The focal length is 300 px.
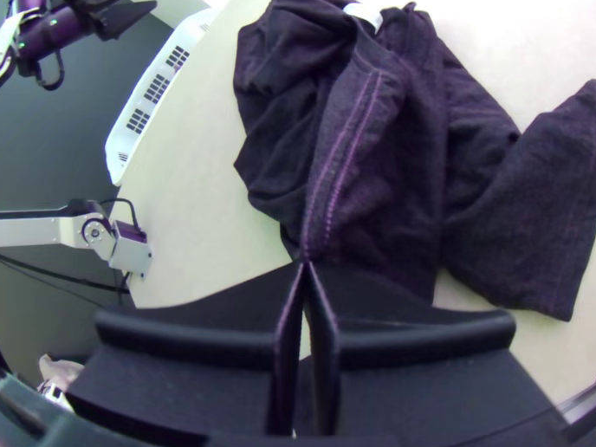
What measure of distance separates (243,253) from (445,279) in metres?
0.195

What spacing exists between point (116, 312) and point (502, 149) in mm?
186

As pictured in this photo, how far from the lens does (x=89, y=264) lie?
3.722 feet

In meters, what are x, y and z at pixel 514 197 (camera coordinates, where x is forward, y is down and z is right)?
(0.132, -0.011, 0.119)

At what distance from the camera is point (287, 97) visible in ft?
0.725

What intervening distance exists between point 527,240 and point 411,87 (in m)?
0.122

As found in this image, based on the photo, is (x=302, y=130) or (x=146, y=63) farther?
(x=146, y=63)

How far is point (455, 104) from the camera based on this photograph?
0.169 metres

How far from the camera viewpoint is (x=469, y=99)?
167 mm

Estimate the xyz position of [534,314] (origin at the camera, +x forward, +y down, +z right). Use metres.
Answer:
(0.133, 0.061, 0.142)

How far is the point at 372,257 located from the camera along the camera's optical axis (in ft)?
0.541

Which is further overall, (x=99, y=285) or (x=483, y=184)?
(x=99, y=285)

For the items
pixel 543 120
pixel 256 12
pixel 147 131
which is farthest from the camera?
pixel 147 131

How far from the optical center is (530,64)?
0.510 ft

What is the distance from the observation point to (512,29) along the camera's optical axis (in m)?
0.166

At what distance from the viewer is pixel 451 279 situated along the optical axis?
17.3 centimetres

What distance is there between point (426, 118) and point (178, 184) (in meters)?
0.371

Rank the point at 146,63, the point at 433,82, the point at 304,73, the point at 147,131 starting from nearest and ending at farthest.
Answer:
1. the point at 433,82
2. the point at 304,73
3. the point at 147,131
4. the point at 146,63

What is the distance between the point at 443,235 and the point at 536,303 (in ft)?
0.248

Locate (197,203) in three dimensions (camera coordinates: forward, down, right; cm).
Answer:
(38.0, -2.5, -13.4)

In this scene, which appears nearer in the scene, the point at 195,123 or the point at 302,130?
the point at 302,130

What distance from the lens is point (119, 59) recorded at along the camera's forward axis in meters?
1.145

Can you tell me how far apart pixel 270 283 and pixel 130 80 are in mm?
1630
